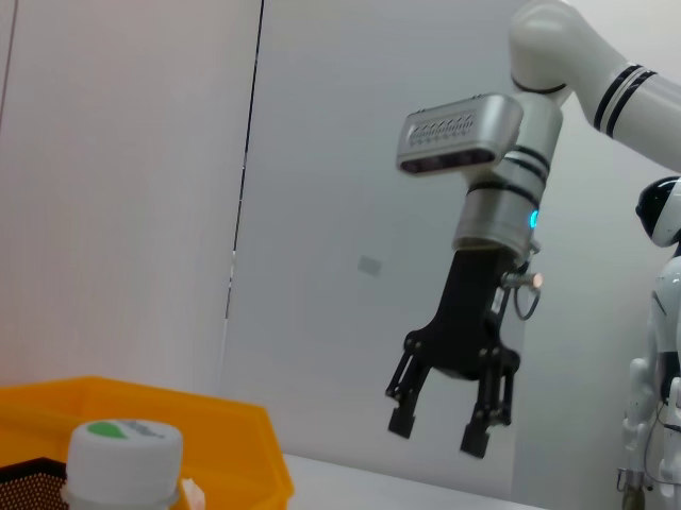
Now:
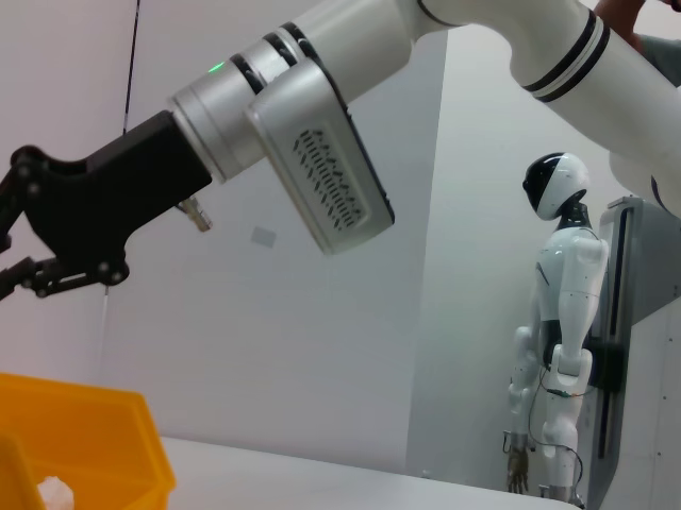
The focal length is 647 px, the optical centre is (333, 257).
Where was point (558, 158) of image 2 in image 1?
[673, 182]
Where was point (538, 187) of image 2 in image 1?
[653, 212]
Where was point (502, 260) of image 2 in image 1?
[614, 288]
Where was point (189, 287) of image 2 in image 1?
[301, 311]
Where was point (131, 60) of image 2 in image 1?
[251, 104]
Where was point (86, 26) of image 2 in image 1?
[214, 76]
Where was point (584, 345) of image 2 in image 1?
out of view
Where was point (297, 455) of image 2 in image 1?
[402, 476]
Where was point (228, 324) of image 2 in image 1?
[336, 347]
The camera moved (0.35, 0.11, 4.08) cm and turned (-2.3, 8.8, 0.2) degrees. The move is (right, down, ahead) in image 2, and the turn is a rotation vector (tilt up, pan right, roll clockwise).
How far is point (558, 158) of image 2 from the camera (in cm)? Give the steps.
Same point in image 1: (673, 182)
Lens distortion: small
Without the rotation = (673, 182) rotated by (2.3, -8.8, -0.2) degrees = (556, 160)
Disparity in x = 556 - 558 = -2 px, too small to triangulate
Depth ~ 208.7 cm
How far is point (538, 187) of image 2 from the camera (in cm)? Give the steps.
Same point in image 1: (653, 212)
Lens distortion: small
Without the rotation = (653, 212) rotated by (2.3, -8.8, -0.2) degrees = (538, 188)
Disparity in y = 188 - 187 = 1 px, too small to triangulate
Depth ~ 206.9 cm
